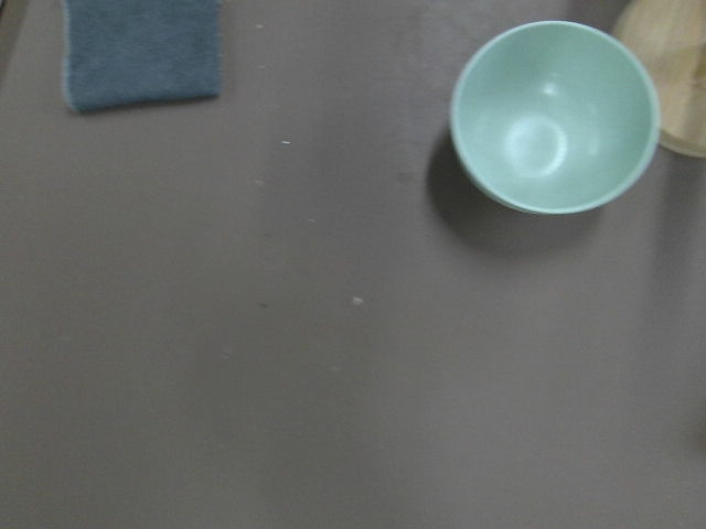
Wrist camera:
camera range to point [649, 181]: 15.1 inches
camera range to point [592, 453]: 14.3 inches
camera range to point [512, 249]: 15.1 inches
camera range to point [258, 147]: 15.8 inches
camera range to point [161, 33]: 16.2 inches
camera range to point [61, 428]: 15.1 inches
